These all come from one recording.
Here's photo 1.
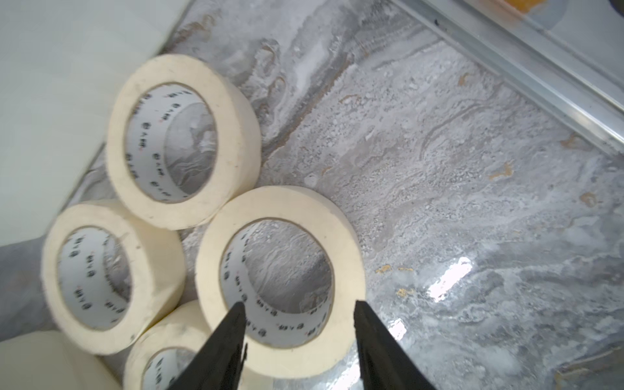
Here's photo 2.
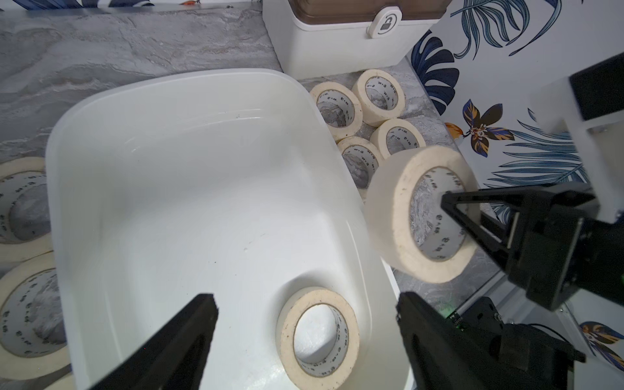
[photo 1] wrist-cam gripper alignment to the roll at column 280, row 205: left: 1.5 cm and up: 1.9 cm
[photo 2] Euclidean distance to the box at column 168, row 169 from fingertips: 32.7 cm
